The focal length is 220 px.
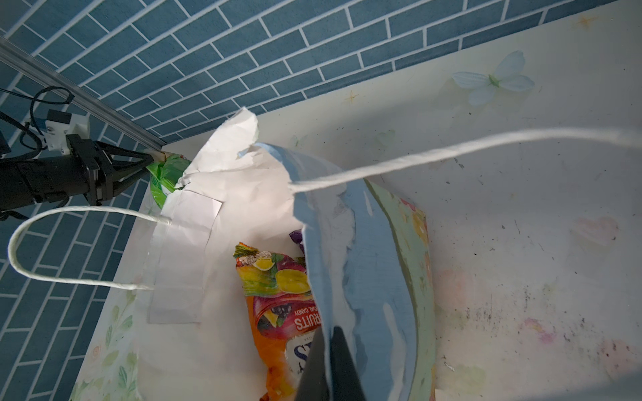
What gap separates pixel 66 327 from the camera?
0.56 meters

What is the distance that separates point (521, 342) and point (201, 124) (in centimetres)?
83.2

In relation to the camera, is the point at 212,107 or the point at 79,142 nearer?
the point at 79,142

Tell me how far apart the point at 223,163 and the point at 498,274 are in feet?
1.12

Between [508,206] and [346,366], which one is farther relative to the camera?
[508,206]

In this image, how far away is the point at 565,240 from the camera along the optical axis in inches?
10.79

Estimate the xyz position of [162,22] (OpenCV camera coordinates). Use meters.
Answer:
(-0.316, -0.338, 0.441)

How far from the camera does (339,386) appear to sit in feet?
0.21

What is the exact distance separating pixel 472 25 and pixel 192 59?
575 millimetres

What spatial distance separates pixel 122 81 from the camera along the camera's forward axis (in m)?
0.57

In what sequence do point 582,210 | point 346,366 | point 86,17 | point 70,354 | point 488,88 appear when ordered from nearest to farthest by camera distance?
point 346,366, point 582,210, point 488,88, point 86,17, point 70,354

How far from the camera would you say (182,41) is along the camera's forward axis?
0.47 m

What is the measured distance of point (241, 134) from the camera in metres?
0.16

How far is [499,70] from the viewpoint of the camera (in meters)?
0.39

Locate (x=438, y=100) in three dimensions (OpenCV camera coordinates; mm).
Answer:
(210, -183, 412)

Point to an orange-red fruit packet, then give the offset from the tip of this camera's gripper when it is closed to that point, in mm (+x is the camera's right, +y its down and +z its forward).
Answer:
(278, 295), offset (-47, 33, 135)

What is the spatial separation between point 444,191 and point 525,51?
27.4 cm

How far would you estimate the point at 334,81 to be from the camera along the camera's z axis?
1.749ft
